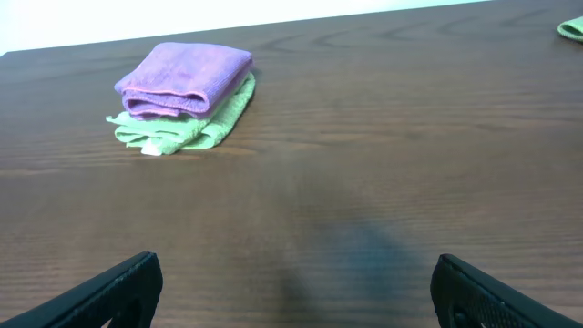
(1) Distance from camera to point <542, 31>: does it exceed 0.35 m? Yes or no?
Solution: yes
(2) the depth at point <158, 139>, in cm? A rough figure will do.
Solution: 32 cm
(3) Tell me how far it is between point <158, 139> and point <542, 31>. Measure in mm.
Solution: 570 mm
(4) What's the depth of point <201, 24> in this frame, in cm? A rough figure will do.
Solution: 56 cm
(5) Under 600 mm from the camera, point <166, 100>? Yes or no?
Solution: yes
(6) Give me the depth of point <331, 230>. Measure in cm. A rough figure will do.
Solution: 25 cm
